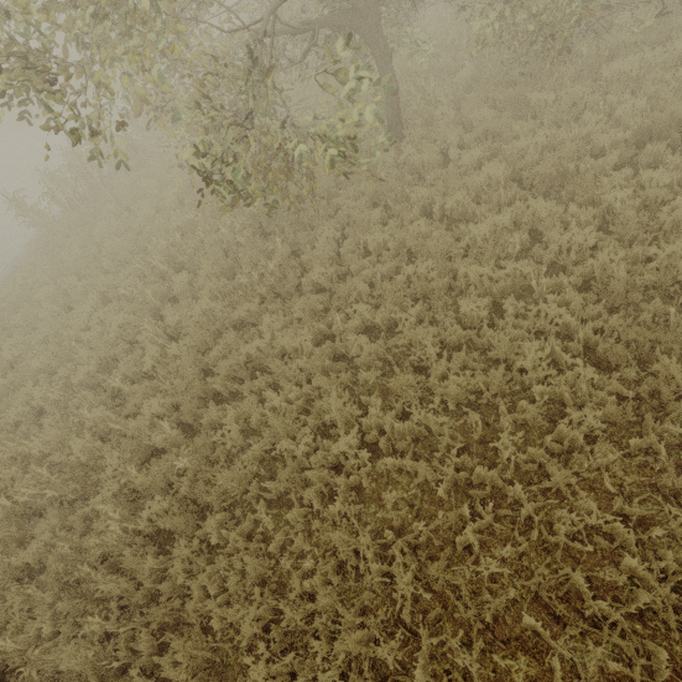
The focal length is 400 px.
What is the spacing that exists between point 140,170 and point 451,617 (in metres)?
16.7

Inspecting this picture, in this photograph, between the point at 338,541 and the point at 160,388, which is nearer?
the point at 338,541

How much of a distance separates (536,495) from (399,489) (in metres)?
1.63

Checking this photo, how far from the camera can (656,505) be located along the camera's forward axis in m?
4.31

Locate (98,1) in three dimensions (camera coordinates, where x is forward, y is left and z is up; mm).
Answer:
(5207, 3220, 4472)

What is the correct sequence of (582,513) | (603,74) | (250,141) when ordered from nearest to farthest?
(582,513) → (250,141) → (603,74)

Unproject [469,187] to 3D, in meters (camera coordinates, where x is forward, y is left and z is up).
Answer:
(7.55, -2.36, 2.83)

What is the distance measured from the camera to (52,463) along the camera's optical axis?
7.12 m

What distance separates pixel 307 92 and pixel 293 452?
1221 centimetres

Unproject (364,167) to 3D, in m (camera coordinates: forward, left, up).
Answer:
(6.55, -0.36, 2.81)

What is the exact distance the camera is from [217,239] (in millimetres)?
10003

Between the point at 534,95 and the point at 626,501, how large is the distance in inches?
312

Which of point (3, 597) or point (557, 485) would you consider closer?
point (557, 485)

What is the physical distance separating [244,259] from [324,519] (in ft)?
18.2

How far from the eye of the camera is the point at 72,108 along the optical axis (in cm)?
526

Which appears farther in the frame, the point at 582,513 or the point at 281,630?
the point at 281,630

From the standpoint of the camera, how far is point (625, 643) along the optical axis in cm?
349

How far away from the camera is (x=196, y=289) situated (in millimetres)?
9117

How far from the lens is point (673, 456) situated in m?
4.53

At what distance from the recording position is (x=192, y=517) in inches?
228

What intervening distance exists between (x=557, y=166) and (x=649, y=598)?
6649mm

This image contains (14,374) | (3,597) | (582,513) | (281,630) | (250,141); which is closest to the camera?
(582,513)

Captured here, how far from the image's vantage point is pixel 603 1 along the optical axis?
7.96 m
